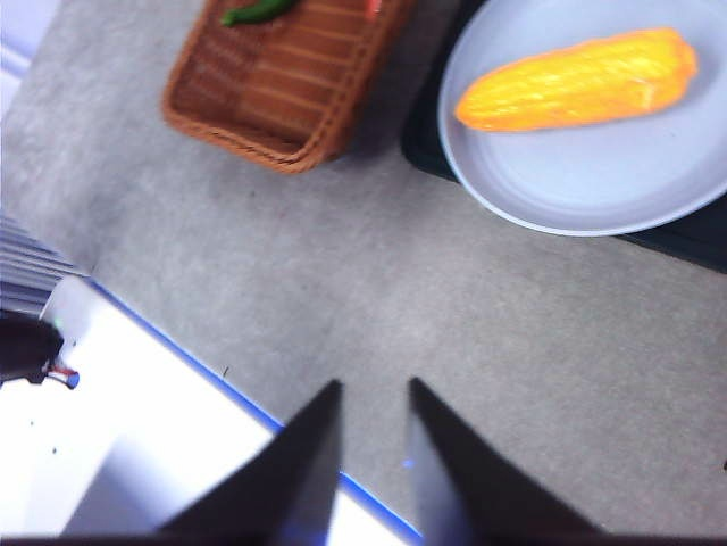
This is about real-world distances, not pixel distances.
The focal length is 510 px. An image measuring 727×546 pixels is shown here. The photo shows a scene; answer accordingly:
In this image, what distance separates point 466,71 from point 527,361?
0.20 meters

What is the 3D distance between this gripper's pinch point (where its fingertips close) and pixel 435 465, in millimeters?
37

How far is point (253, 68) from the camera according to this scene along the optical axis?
0.48 metres

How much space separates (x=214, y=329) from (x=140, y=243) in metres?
0.14

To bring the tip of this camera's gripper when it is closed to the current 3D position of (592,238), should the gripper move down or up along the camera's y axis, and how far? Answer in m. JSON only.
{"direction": "up", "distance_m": 0.050}

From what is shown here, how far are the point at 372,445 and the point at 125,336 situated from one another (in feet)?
0.91

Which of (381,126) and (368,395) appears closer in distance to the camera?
(368,395)

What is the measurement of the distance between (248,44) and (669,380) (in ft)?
1.42

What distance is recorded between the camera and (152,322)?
1.566 ft

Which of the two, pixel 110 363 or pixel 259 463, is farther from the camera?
pixel 110 363

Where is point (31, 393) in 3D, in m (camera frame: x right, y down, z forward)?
(-0.353, 0.126, 0.532)

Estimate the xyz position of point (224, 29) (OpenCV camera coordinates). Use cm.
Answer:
(-13.2, -21.6, 45.9)

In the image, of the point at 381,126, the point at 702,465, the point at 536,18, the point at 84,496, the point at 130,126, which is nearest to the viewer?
the point at 702,465

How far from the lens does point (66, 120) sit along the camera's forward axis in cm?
62.8

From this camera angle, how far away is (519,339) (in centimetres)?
32.4

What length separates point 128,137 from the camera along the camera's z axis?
1.843 feet

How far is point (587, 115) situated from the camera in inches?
11.83

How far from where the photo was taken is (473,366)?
0.33m

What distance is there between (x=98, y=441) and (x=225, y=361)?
0.16 meters

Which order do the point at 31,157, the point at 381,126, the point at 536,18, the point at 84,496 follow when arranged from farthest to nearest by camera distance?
1. the point at 31,157
2. the point at 84,496
3. the point at 381,126
4. the point at 536,18

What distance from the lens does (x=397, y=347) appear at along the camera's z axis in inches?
14.16

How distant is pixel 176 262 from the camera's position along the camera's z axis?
482 mm

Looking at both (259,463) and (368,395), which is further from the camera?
(368,395)

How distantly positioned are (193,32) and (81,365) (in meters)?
0.33

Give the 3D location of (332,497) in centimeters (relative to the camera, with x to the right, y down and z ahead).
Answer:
(-0.8, 4.8, 10.8)

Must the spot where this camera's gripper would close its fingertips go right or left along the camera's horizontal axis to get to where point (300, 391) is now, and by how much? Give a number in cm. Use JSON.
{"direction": "left", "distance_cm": 5.6}

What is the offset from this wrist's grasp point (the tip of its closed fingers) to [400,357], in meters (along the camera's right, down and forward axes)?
(0.018, 0.031, 0.233)
